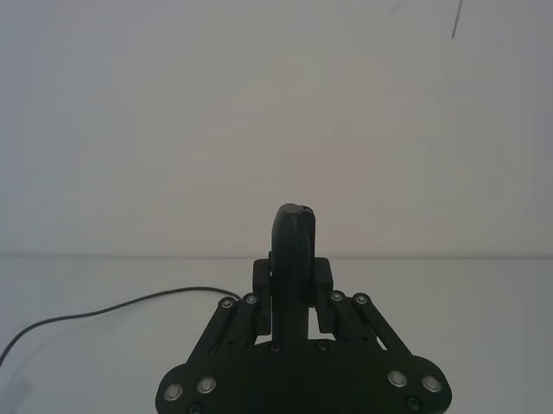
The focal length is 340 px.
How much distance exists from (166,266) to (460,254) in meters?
0.49

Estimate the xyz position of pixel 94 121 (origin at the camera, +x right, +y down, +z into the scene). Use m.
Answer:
(-0.289, -0.136, 0.531)

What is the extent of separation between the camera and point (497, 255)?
54.7cm

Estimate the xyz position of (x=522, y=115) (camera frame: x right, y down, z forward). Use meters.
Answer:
(0.338, -0.127, 0.465)

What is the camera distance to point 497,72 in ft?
1.47

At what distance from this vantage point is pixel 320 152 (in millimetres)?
512

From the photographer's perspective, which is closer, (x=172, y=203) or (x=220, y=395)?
(x=220, y=395)

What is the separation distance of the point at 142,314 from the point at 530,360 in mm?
454

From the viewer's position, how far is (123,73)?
1.625 ft

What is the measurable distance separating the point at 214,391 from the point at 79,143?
57.0cm

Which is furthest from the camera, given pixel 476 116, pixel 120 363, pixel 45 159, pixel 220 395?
pixel 45 159

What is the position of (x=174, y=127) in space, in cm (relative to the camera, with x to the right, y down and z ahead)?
(-16.0, -12.3, 52.0)

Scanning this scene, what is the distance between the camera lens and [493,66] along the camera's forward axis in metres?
0.45

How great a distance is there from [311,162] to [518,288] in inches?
13.00

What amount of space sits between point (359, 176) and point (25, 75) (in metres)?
0.53

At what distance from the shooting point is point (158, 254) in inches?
24.47

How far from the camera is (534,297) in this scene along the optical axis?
1.402 feet

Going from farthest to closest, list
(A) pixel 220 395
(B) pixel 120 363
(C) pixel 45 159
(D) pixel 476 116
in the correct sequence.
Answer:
(C) pixel 45 159 → (D) pixel 476 116 → (B) pixel 120 363 → (A) pixel 220 395

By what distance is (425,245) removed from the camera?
1.825 feet

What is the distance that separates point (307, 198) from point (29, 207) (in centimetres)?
50.2

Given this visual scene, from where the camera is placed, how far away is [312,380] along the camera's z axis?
0.327ft

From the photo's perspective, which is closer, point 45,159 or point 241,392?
point 241,392

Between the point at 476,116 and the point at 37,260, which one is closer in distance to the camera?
the point at 476,116
